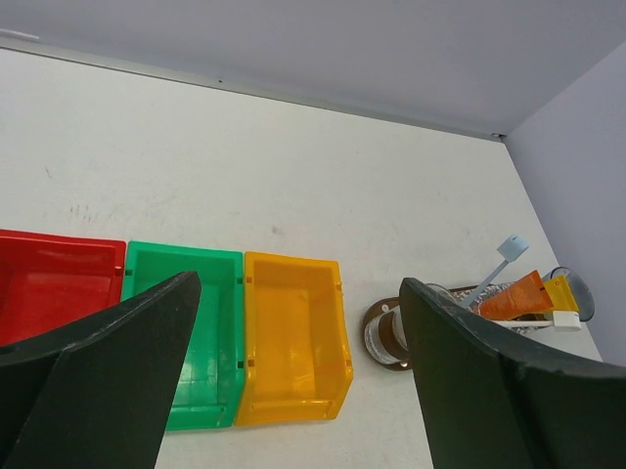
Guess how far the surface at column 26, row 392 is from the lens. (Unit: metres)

I'd estimate 0.061 metres.

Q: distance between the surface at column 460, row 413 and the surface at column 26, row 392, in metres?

Straight line: 0.086 metres.

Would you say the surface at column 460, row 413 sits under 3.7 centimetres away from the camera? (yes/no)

No.

